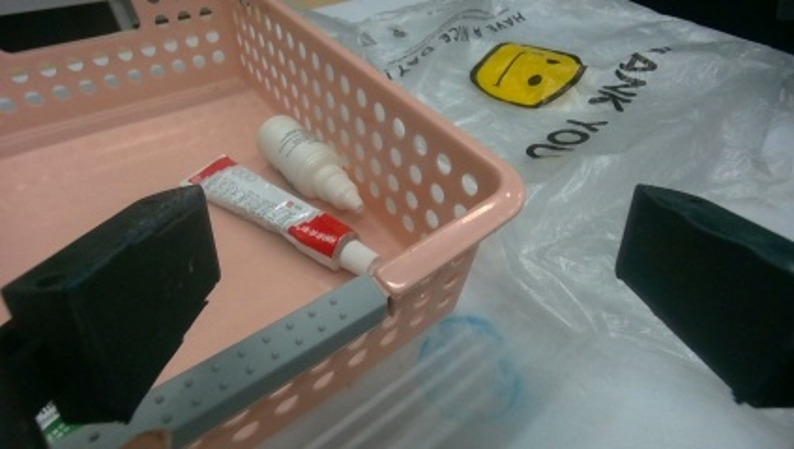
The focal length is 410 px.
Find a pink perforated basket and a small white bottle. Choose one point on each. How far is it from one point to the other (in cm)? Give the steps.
Pink perforated basket: pixel (130, 103), depth: about 29.0 cm
Small white bottle: pixel (302, 156), depth: about 22.4 cm
Offset across the image: about 14.9 cm
Depth offset = 29.0 - 22.4 = 6.6 cm
Total distance = sqrt(offset across the image^2 + depth offset^2) = sqrt(14.9^2 + 6.6^2) = 16.3 cm
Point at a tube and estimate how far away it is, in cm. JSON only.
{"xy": [238, 191], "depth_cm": 22.6}
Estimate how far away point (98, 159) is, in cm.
25.5
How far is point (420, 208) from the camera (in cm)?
18.9
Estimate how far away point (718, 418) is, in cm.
16.8
